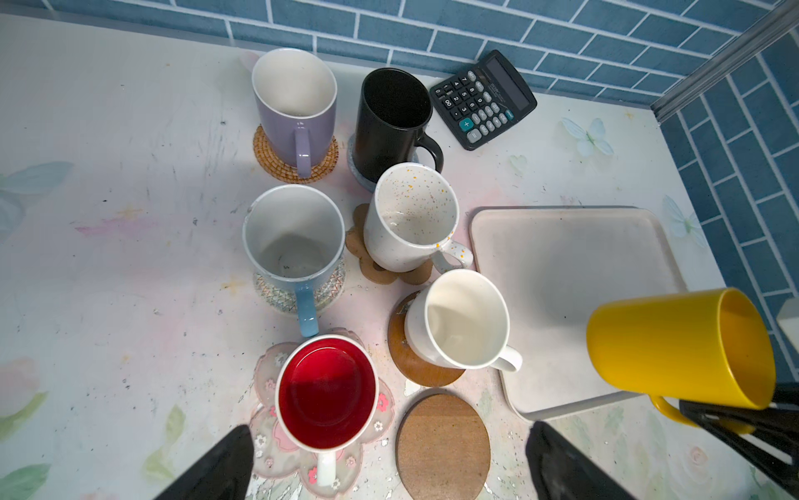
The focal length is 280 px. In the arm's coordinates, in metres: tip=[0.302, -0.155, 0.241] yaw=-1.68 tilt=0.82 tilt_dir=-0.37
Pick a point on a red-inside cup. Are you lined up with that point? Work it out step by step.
Red-inside cup: pixel (326, 405)
Going straight down, the gripper lands at: (332, 391)
Gap right in the image ≈ -0.006 m
Gap up in the image ≈ -0.013 m
Image right, in the arm's axes = (cos(yaw), sin(yaw)) = (cos(-1.68), sin(-1.68)) = (-0.109, -0.994)
Image up, in the arm's axes = (-sin(yaw), cos(yaw)) = (0.994, -0.109)
Move = gap right × image right + gap up × image up = -0.006 × (-0.109, -0.994) + (-0.013) × (0.994, -0.109) = (-0.012, 0.007) m
Target = tip + move = (0.302, -0.155) + (-0.012, 0.007) = (0.290, -0.148) m
Distance to move = √((-0.012)² + 0.007²) = 0.014 m
Lined up (within 0.02 m)? 0.014 < 0.02, so yes
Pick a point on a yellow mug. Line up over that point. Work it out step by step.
Yellow mug: pixel (686, 346)
Going straight down, the gripper lands at: (332, 391)
Gap right in the image ≈ 0.247 m
Gap up in the image ≈ 0.034 m
Image right, in the arm's axes = (cos(yaw), sin(yaw)) = (cos(-1.68), sin(-1.68)) = (-0.109, -0.994)
Image up, in the arm's axes = (-sin(yaw), cos(yaw)) = (0.994, -0.109)
Move = gap right × image right + gap up × image up = 0.247 × (-0.109, -0.994) + 0.034 × (0.994, -0.109) = (0.007, -0.249) m
Target = tip + move = (0.302, -0.155) + (0.007, -0.249) = (0.309, -0.404) m
Distance to move = √(0.007² + (-0.249)²) = 0.249 m
Already lined up (within 0.02 m)? 0.249 ≥ 0.02, so no
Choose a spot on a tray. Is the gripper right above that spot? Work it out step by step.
Tray: pixel (564, 259)
Going straight down, the gripper lands at: (332, 391)
Gap right in the image ≈ 0.350 m
Gap up in the image ≈ 0.171 m
Image right, in the arm's axes = (cos(yaw), sin(yaw)) = (cos(-1.68), sin(-1.68)) = (-0.109, -0.994)
Image up, in the arm's axes = (-sin(yaw), cos(yaw)) = (0.994, -0.109)
Move = gap right × image right + gap up × image up = 0.350 × (-0.109, -0.994) + 0.171 × (0.994, -0.109) = (0.132, -0.367) m
Target = tip + move = (0.302, -0.155) + (0.132, -0.367) = (0.434, -0.522) m
Distance to move = √(0.132² + (-0.367)²) = 0.390 m
Lined up (within 0.02 m)? 0.390 ≥ 0.02, so no
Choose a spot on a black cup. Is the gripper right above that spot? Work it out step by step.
Black cup: pixel (395, 108)
Going straight down, the gripper lands at: (332, 391)
Gap right in the image ≈ 0.057 m
Gap up in the image ≈ 0.314 m
Image right, in the arm's axes = (cos(yaw), sin(yaw)) = (cos(-1.68), sin(-1.68)) = (-0.109, -0.994)
Image up, in the arm's axes = (-sin(yaw), cos(yaw)) = (0.994, -0.109)
Move = gap right × image right + gap up × image up = 0.057 × (-0.109, -0.994) + 0.314 × (0.994, -0.109) = (0.306, -0.091) m
Target = tip + move = (0.302, -0.155) + (0.306, -0.091) = (0.608, -0.246) m
Distance to move = √(0.306² + (-0.091)²) = 0.319 m
Lined up (within 0.02 m)? 0.319 ≥ 0.02, so no
